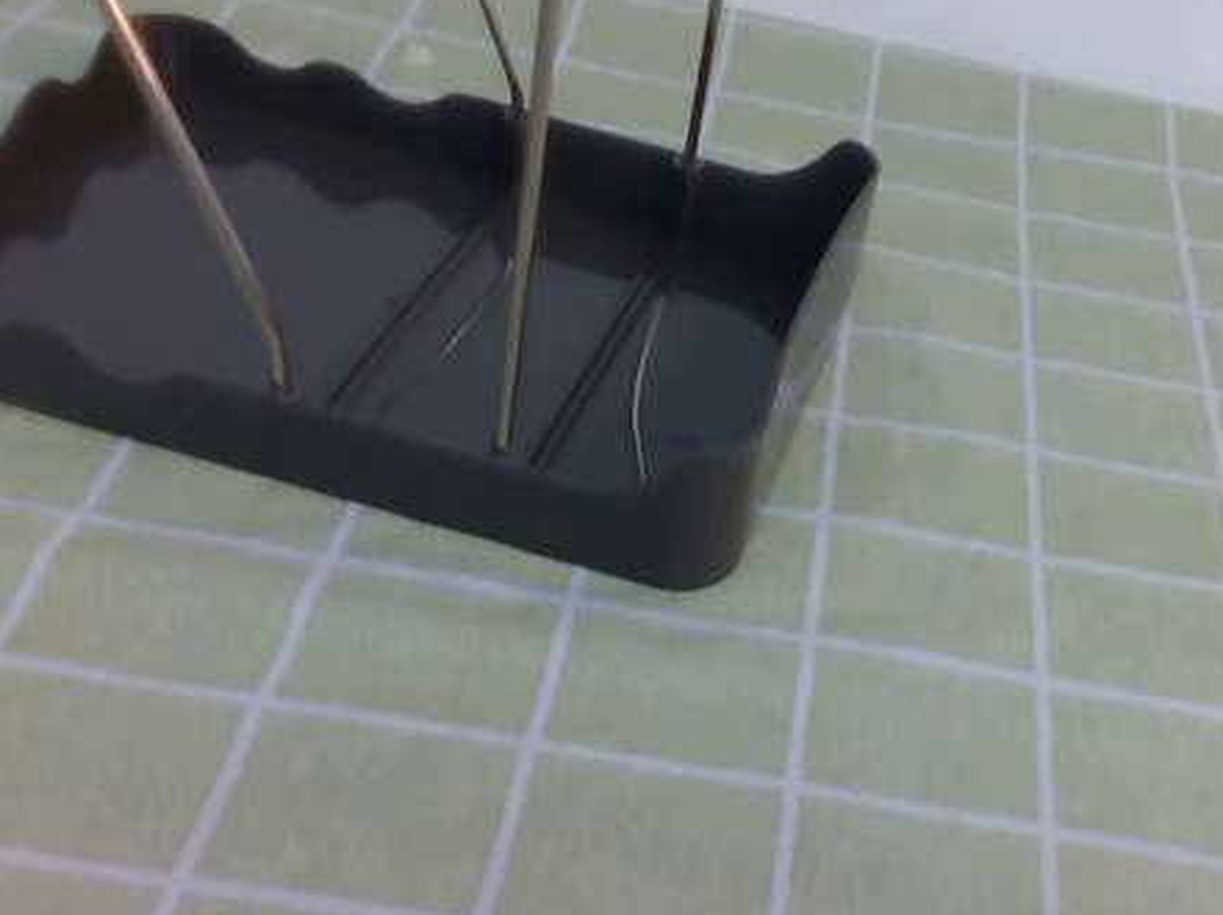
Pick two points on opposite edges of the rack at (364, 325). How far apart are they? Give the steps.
Physical size ≈ 20.8 cm
Edges: (99, 50), (854, 265)
Size in pixels = √((854 − 99)² + (265 − 50)²) = 785 px
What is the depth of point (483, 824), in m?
0.294
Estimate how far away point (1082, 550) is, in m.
0.381
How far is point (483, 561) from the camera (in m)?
0.342
